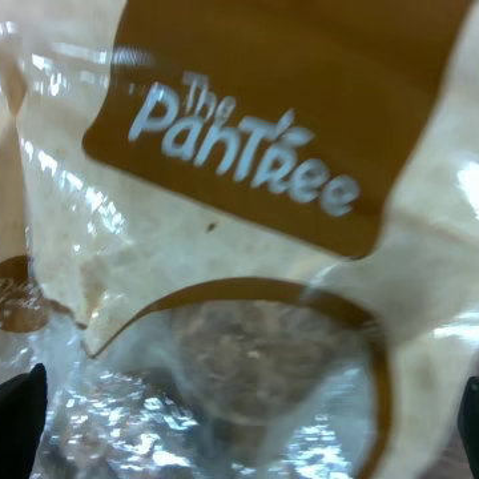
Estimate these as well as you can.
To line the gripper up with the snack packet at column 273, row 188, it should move one centimetre right and four centimetres up.
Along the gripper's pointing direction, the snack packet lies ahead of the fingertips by four centimetres.
